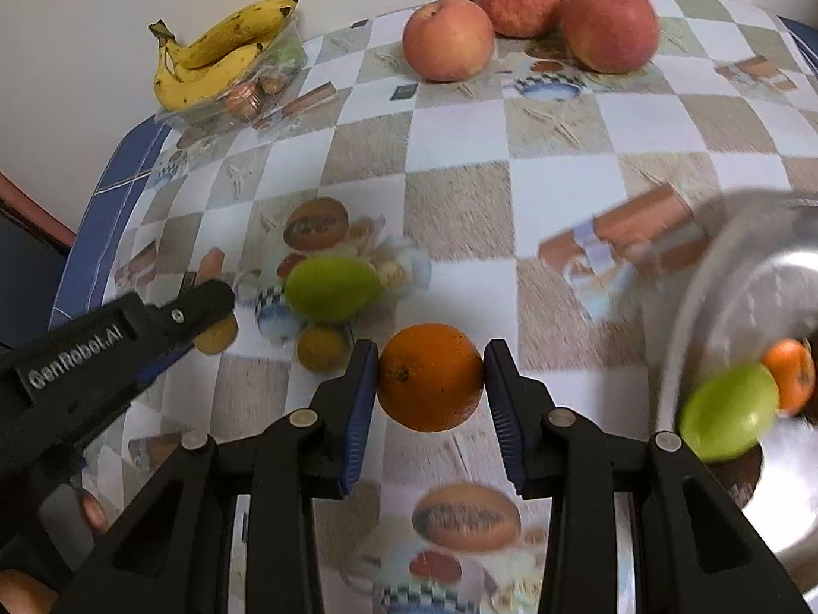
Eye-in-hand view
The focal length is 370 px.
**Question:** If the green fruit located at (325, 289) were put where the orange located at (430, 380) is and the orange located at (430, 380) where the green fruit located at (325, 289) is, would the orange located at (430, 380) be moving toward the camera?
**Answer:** no

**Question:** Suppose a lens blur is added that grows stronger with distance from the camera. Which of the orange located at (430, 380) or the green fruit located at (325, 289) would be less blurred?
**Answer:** the orange

